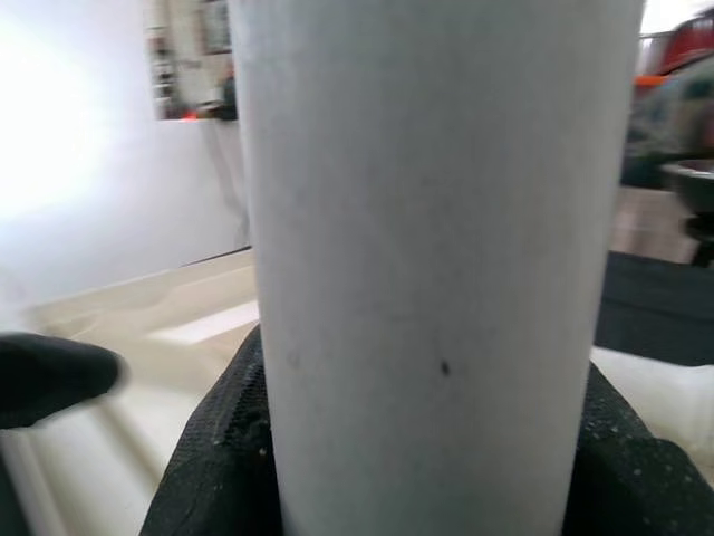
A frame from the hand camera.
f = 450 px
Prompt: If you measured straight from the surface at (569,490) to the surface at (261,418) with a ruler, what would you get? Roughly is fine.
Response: 4cm

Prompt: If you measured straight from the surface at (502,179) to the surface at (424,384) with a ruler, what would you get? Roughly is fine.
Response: 3cm

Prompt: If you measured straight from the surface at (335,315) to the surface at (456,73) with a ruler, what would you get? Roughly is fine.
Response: 3cm

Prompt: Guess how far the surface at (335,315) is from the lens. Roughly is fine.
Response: 6cm

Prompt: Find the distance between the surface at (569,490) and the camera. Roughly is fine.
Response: 6cm

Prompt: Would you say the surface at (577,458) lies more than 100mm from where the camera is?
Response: No

